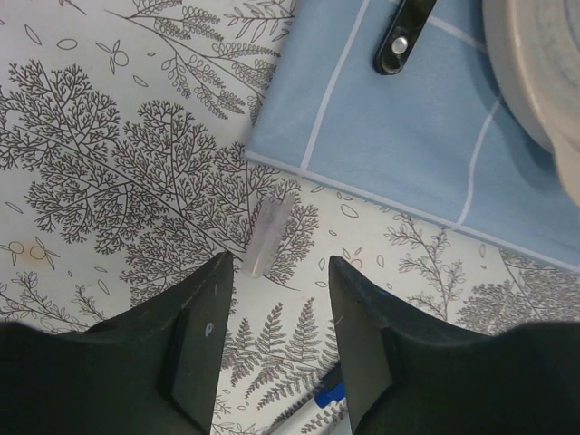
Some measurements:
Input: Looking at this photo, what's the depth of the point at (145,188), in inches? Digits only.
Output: 6.4
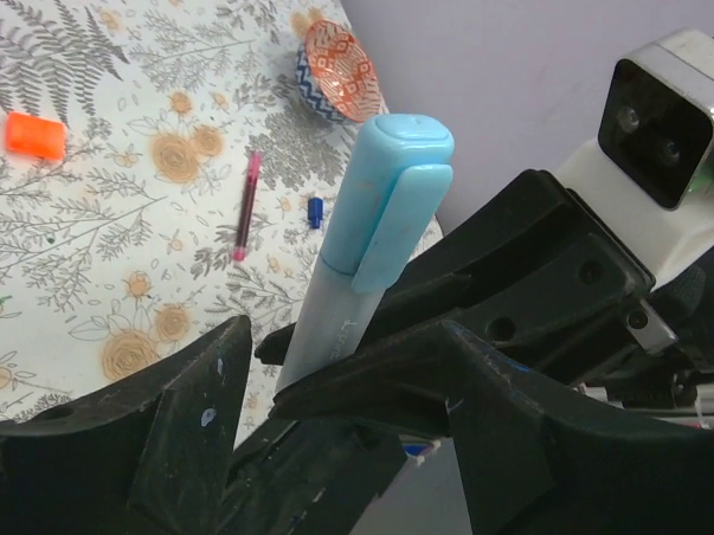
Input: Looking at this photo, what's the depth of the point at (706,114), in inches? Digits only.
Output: 5.0
